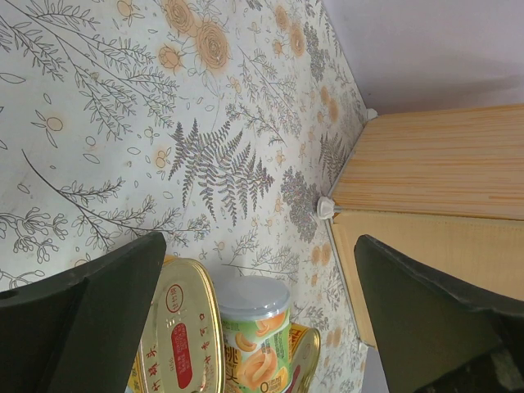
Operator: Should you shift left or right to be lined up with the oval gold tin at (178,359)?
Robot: left
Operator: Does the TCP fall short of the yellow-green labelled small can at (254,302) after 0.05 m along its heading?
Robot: No
